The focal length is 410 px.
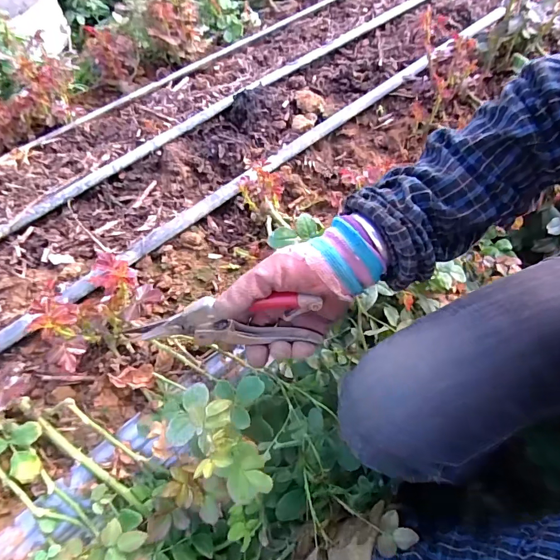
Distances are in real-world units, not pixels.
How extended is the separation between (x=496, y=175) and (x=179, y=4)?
0.688 metres

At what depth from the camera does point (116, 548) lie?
337mm

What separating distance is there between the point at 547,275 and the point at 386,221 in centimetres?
16.9

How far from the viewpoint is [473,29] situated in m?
0.801

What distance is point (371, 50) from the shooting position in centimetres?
76.7

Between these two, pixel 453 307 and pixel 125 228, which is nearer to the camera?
pixel 453 307

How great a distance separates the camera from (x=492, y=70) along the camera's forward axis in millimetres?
749

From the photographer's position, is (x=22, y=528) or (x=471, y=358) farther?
(x=22, y=528)

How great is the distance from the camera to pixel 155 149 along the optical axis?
598 mm

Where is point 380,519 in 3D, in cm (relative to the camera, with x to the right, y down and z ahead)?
(10.2, 24.2, 38.5)

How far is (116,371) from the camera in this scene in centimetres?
41.1

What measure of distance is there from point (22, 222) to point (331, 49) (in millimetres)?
573

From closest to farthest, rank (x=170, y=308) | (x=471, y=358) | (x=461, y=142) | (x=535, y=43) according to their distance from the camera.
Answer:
(x=471, y=358) → (x=461, y=142) → (x=170, y=308) → (x=535, y=43)

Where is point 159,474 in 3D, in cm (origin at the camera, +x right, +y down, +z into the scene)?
(-12.2, 20.0, 40.8)

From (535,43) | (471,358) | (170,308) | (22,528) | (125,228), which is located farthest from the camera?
(535,43)

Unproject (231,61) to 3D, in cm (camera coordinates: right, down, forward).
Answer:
(-8.4, -39.1, 78.7)

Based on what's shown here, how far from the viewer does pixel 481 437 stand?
29.4 centimetres

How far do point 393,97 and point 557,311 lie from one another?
49.3cm

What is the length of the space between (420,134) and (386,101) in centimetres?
10.3

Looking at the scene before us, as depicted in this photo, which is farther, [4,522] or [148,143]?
[148,143]

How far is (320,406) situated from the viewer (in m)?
0.415

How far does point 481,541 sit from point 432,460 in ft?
0.374

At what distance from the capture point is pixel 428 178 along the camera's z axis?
0.335 metres
